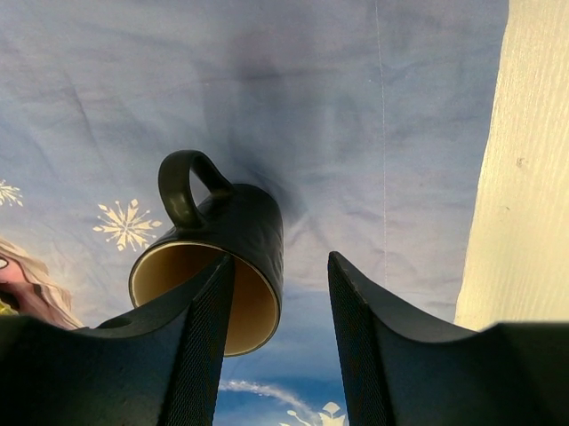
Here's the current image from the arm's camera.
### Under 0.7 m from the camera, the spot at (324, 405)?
Yes

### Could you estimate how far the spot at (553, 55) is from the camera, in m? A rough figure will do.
Approx. 0.15 m

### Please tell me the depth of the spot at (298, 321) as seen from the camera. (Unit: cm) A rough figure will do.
Approx. 27 cm

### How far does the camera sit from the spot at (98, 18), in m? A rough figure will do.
Approx. 0.16 m

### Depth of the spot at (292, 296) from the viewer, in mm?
Approx. 251 mm

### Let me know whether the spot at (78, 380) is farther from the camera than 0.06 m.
No

